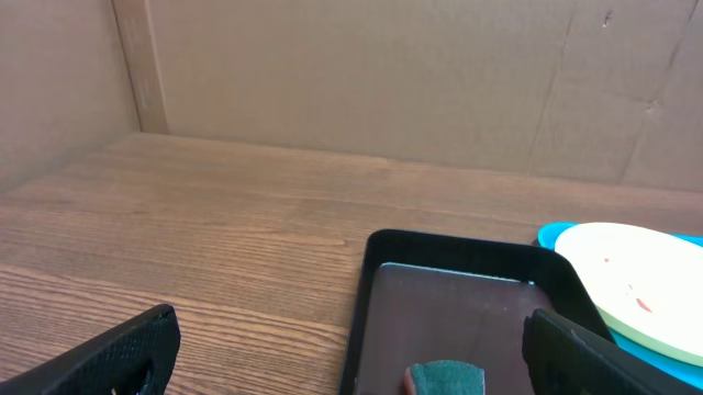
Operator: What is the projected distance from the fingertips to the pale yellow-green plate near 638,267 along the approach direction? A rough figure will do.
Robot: Estimated 0.24 m.
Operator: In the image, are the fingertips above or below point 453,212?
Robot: In the image, the fingertips are below point 453,212.
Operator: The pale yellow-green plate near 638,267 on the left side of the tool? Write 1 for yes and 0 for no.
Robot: 0
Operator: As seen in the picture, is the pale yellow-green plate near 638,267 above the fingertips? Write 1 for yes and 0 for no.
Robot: 1.
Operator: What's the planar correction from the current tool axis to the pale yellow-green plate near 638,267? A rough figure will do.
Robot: Shift 0.30 m to the right and 0.16 m down.
